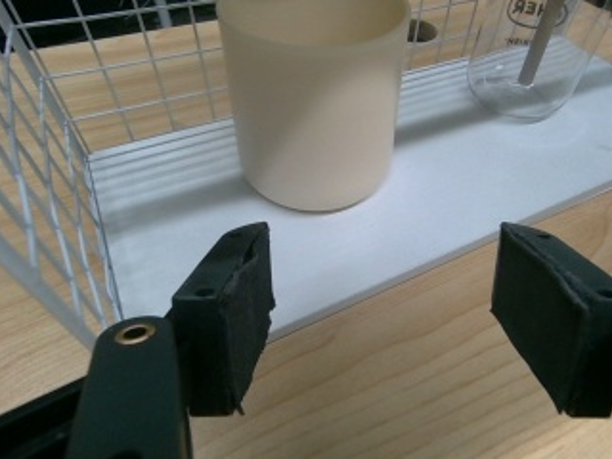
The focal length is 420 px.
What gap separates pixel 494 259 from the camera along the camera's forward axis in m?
0.22

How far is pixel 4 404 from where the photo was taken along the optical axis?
0.587ft

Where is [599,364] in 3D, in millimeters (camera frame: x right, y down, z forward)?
(50, 23, 66)

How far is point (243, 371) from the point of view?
8.0 cm

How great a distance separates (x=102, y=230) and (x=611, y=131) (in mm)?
320

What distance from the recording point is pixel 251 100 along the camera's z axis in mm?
178

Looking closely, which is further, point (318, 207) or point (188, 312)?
point (318, 207)

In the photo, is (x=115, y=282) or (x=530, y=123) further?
(x=530, y=123)

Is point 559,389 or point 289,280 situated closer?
point 559,389

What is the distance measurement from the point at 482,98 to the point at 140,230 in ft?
0.75

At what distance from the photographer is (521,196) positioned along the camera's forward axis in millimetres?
227

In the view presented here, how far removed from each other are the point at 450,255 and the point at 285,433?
0.373ft

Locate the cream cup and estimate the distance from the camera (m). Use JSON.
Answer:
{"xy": [312, 94], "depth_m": 0.166}

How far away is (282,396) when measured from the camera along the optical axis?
17.7 cm

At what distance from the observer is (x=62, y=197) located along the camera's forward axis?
0.25 metres

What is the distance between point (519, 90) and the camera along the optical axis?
0.818ft

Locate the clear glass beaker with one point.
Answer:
(540, 52)

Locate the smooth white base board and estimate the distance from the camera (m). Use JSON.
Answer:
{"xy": [471, 201], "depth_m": 0.225}

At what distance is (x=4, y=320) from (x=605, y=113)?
37.9 centimetres

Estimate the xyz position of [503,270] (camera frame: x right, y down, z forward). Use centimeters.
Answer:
(4.6, 1.0, 9.2)
